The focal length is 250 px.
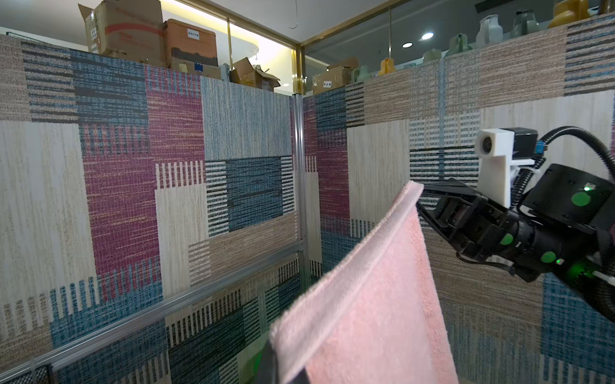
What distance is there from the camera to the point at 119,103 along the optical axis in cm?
49.0

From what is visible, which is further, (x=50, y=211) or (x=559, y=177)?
(x=50, y=211)

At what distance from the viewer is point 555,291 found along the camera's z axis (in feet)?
2.019

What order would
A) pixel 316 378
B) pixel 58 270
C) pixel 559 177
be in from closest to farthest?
pixel 316 378 < pixel 559 177 < pixel 58 270

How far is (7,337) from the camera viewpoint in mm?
391

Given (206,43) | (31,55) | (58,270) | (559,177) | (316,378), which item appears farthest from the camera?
(206,43)

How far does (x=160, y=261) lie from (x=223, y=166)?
0.293m

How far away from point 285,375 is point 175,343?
764 millimetres

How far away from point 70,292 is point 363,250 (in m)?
0.631

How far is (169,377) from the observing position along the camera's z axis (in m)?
0.642

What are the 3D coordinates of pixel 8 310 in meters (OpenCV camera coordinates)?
(-0.533, 0.200, 0.388)

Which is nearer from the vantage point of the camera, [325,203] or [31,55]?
[31,55]

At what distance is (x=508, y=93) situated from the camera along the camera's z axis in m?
0.603

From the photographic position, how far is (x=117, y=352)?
539 mm

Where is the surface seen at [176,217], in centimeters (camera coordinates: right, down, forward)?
(-34.8, 6.2, 61.5)

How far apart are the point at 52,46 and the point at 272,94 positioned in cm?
58.1

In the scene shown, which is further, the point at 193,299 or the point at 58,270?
the point at 193,299

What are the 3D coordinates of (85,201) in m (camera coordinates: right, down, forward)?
(-0.456, 0.019, 0.459)

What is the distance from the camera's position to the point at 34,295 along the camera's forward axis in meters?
0.412

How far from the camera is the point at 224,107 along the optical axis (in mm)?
702

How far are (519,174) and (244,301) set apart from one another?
789 mm

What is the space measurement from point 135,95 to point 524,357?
1.089 metres

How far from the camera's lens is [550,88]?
1.858ft
